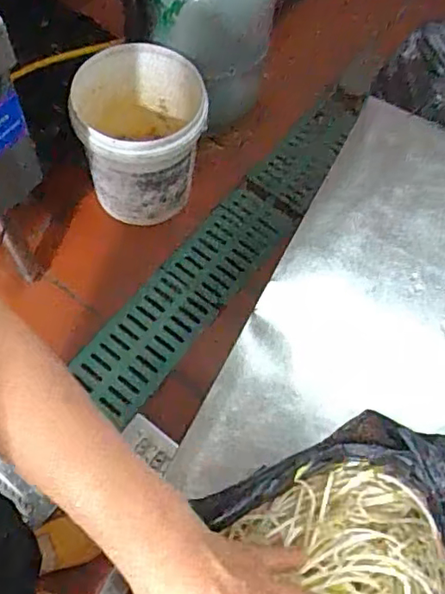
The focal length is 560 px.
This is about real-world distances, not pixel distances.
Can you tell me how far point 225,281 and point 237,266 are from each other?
0.184ft

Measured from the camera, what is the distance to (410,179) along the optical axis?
62.4 cm

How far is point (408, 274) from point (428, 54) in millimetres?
409

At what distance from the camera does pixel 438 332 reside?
0.57m

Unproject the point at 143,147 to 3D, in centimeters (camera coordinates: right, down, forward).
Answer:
(-16.9, -32.0, 118.2)

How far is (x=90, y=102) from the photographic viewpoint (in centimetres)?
146.2

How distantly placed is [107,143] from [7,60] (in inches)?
16.44

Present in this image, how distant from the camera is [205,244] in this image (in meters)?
1.52

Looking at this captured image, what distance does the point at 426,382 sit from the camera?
0.55 metres

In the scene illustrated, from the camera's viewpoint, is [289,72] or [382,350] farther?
[289,72]

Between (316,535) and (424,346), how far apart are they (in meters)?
0.23

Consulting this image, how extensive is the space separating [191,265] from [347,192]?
0.91 metres

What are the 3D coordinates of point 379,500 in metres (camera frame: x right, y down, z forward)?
(0.119, 0.154, 0.445)

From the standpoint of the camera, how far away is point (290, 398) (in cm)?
52.4

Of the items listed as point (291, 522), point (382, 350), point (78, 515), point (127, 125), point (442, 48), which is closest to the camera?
point (78, 515)

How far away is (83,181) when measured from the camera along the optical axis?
1.46 metres

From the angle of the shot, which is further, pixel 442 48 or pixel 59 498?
pixel 442 48

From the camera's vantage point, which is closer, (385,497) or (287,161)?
(385,497)

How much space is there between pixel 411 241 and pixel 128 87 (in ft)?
3.41

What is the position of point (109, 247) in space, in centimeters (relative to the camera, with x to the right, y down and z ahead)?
(-32.4, -14.3, 159.4)

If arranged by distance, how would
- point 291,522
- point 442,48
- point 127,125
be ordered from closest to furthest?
point 291,522 < point 442,48 < point 127,125

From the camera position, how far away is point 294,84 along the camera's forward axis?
153.6cm

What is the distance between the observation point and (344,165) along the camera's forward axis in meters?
0.62
